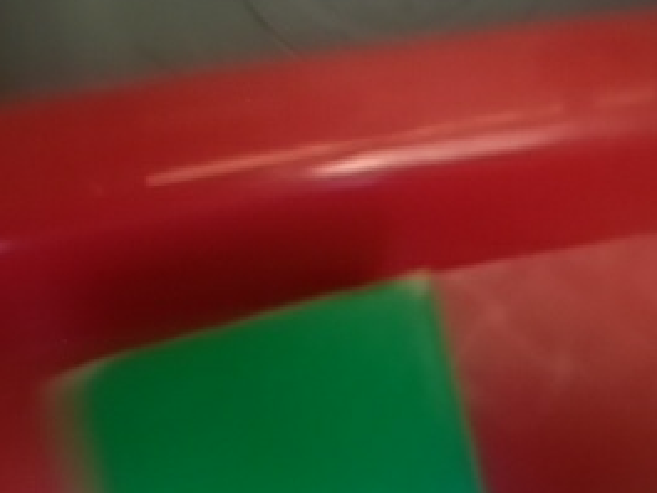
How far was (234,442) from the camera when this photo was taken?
6.9cm

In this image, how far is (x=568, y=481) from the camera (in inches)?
3.60

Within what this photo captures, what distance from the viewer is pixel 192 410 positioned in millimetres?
69

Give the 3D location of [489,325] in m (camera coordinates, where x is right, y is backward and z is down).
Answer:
(0.018, -0.093, 0.009)

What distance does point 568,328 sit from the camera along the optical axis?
0.094 metres

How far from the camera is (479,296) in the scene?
0.306 ft

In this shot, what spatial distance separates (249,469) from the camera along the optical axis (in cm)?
6.9

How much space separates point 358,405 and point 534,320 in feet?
0.103

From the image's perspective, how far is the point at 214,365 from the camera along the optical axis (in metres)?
0.070

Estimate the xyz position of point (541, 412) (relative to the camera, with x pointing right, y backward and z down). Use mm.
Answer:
(24, -92, 19)

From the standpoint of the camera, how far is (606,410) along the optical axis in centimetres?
9.3

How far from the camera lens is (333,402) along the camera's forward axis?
0.070 m

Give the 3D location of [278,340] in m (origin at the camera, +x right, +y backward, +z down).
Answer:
(-0.004, -0.071, 0.008)
